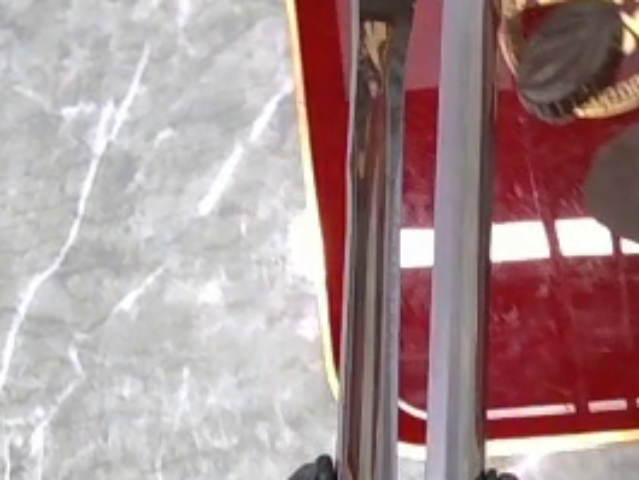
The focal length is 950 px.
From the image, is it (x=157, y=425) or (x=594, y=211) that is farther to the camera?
(x=157, y=425)

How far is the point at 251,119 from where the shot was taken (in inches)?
12.37

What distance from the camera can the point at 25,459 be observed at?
342 mm

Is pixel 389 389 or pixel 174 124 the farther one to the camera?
pixel 174 124

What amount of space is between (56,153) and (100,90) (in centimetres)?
2.7

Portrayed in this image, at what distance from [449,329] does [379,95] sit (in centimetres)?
4.3

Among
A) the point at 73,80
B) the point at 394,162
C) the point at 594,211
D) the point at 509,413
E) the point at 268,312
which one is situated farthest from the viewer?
the point at 73,80

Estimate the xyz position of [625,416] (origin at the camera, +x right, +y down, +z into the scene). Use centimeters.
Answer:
(8.7, 4.9, 25.6)

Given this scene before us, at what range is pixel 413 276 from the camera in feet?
0.936

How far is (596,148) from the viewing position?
26.8cm

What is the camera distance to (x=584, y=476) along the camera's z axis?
26.5 centimetres

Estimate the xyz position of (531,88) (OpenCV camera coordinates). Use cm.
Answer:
(5.9, -4.2, 26.3)

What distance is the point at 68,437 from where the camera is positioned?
0.336 metres

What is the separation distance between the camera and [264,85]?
0.313m

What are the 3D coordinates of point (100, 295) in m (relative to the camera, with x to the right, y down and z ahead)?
(-0.073, 0.020, 0.333)

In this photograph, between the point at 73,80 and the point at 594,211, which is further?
the point at 73,80

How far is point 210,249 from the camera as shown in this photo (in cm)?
31.8

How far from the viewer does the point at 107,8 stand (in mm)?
338

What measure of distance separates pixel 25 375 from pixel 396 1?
231mm

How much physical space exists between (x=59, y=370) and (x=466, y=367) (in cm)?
23.4

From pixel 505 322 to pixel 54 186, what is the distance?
0.164 m

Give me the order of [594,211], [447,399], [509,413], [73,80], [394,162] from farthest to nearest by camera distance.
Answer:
[73,80] → [509,413] → [594,211] → [394,162] → [447,399]

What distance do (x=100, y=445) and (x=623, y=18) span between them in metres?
0.218
